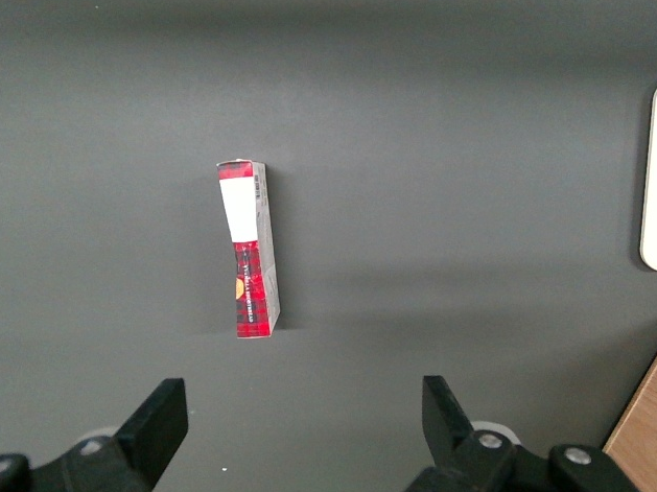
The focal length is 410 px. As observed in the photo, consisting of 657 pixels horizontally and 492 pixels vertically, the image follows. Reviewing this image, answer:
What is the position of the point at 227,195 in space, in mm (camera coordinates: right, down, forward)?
(-113, -56, 451)

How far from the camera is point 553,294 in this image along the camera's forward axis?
0.552m

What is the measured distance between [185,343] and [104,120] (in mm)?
312

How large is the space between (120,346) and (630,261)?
2.347 ft

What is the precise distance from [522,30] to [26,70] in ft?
2.012

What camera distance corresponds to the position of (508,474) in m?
0.089

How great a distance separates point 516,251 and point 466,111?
0.197 meters

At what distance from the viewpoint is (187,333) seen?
56.5 centimetres

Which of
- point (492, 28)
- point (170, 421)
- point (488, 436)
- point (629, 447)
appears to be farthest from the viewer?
point (629, 447)

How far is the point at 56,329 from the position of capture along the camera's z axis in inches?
22.17

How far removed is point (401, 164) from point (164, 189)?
31.0cm

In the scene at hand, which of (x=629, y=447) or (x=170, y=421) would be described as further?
(x=629, y=447)

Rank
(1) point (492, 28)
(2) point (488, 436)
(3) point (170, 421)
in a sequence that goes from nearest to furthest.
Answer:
(2) point (488, 436), (3) point (170, 421), (1) point (492, 28)

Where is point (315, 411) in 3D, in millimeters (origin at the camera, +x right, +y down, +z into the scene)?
(-18, 240, 585)

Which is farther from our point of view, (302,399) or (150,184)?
(302,399)

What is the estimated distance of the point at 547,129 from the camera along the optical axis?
514 mm

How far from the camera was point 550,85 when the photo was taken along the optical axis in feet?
1.656

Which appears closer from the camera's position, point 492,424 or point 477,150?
point 477,150

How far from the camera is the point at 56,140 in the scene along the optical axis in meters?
0.519

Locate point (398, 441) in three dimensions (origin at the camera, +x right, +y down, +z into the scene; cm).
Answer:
(10.4, 29.1, 59.6)

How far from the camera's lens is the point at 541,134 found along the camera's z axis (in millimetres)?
515

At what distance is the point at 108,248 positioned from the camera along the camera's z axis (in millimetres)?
543

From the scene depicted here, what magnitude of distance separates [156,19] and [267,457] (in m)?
0.613
